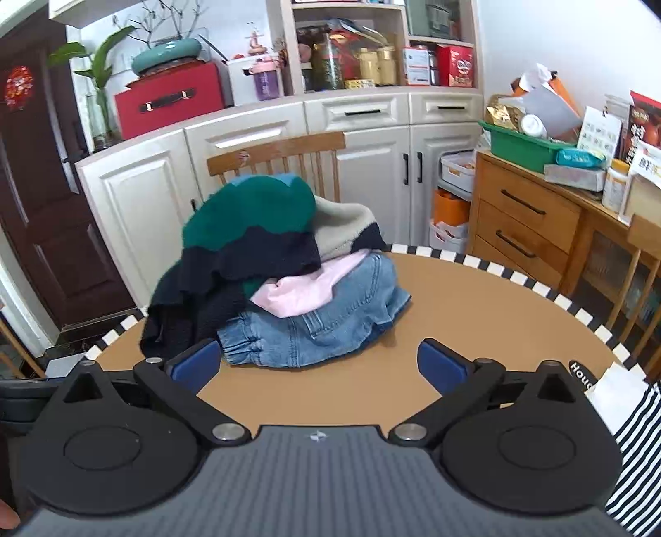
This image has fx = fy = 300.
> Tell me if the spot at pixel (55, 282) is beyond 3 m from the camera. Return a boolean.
False
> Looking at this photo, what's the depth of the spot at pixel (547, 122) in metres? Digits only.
0.607
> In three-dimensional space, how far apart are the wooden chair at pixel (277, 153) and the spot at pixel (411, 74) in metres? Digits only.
0.655
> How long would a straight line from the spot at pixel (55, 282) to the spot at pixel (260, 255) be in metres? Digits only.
1.940
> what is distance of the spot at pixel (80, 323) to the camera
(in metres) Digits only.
1.609
